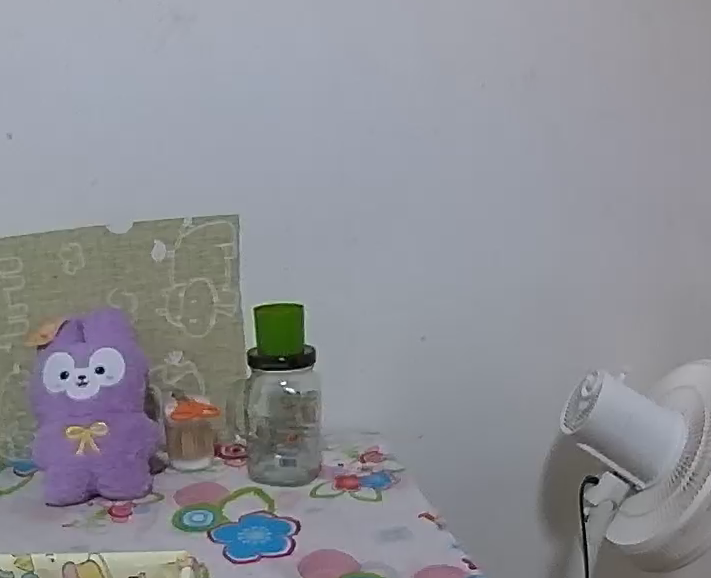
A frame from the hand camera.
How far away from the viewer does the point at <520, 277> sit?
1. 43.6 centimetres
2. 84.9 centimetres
2
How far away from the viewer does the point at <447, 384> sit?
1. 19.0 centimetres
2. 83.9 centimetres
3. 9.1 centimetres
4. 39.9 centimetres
2
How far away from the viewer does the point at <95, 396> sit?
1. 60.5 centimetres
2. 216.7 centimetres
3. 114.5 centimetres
1
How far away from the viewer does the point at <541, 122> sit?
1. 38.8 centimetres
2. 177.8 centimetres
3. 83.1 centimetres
3
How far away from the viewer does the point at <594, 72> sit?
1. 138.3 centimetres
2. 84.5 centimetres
2
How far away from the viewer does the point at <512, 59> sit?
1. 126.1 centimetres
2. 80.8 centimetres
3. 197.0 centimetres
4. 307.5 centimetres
2
